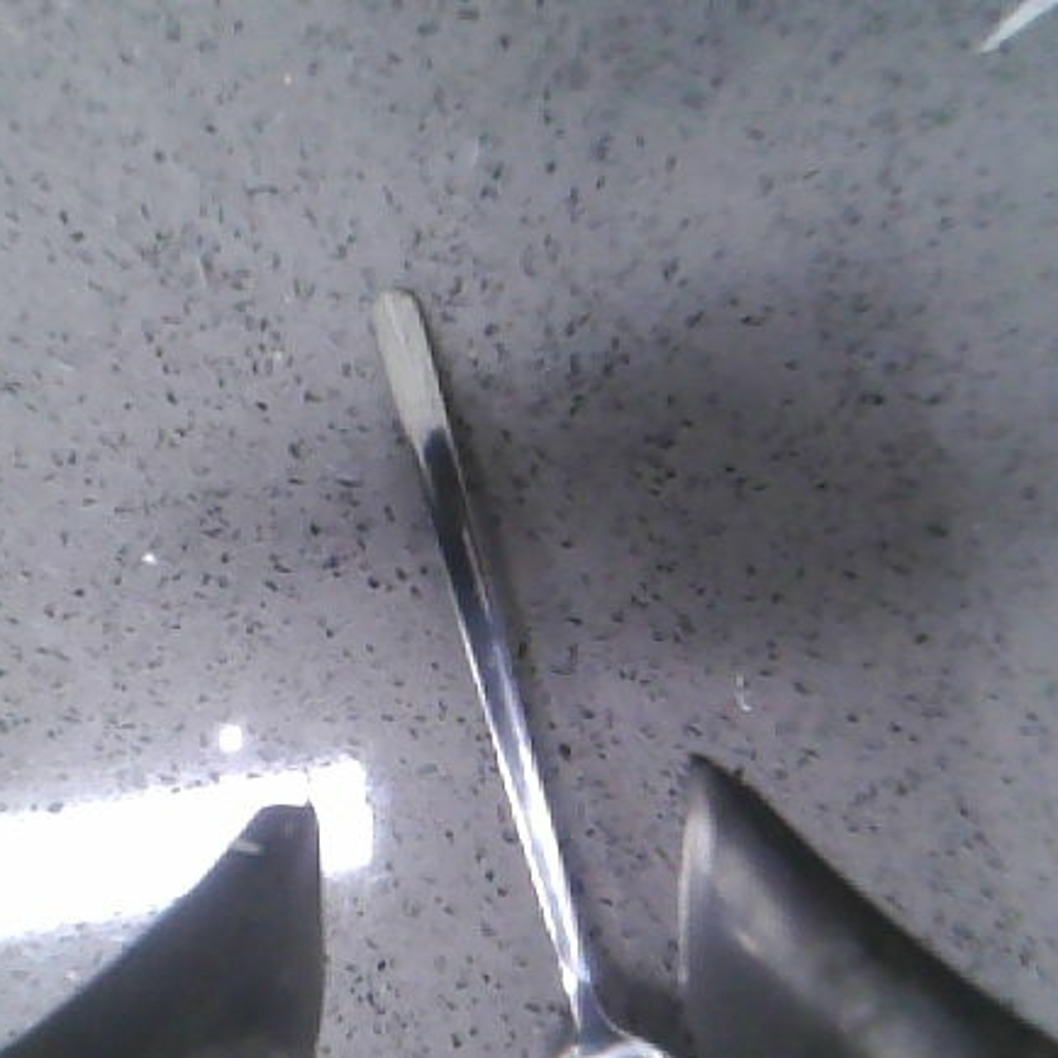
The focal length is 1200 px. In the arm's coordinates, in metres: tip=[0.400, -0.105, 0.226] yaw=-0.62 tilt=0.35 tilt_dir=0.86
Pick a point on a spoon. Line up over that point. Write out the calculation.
Spoon: at (503, 708)
Where the gripper would land: (491, 718)
Offset right in the image: about 0.002 m
Offset up in the image: about 0.002 m
Image right, in the arm's axes = (cos(yaw), sin(yaw)) = (cos(-0.62), sin(-0.62)) = (0.814, -0.581)
Image up, in the arm's axes = (-sin(yaw), cos(yaw)) = (0.581, 0.814)
Move = offset right * image right + offset up * image up = 0.002 * (0.814, -0.581) + 0.002 * (0.581, 0.814) = (0.003, 0.000) m
Goal = tip + move = (0.400, -0.105) + (0.003, 0.000) = (0.403, -0.105) m
Distance to move = sqrt(0.003^2 + 0.000^2) = 0.003 m
Lined up already (within 0.02 m)? 0.003 < 0.02, so yes
